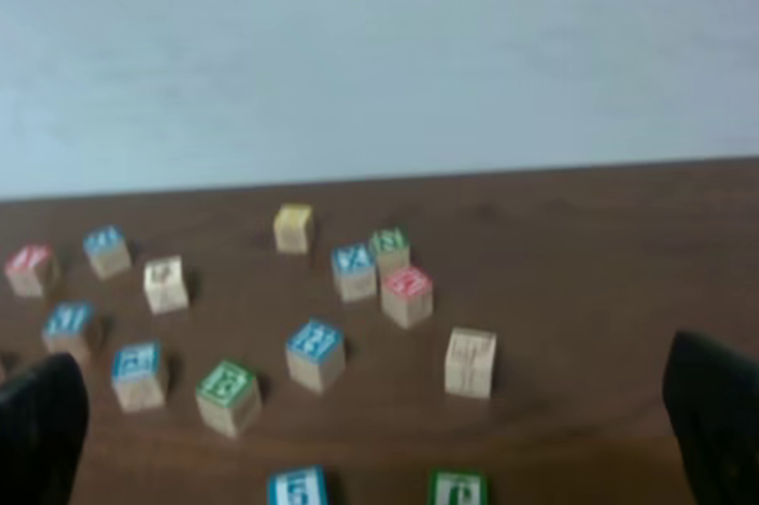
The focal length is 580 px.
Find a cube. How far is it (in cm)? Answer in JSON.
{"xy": [468, 362], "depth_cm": 37.7}
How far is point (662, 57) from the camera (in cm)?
58.5
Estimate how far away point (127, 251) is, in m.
0.537
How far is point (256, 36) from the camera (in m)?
0.576
